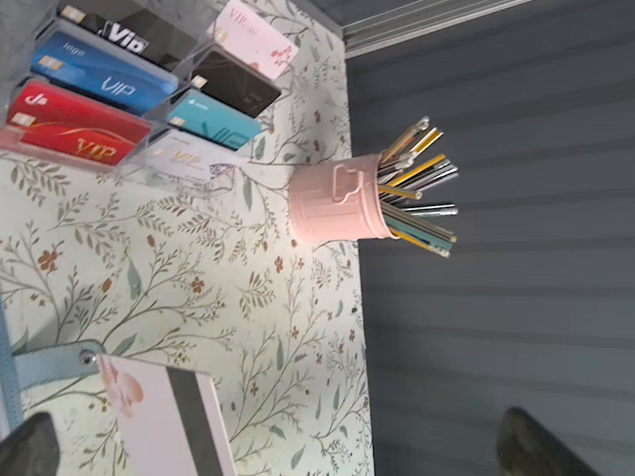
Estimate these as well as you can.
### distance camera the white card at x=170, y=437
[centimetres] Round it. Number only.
17

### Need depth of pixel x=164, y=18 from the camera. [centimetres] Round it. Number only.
25

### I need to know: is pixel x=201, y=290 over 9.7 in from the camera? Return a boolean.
true

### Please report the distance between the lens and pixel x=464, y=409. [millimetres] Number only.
689

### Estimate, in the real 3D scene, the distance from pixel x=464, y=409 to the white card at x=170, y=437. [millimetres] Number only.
597

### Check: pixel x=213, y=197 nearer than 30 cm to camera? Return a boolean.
false

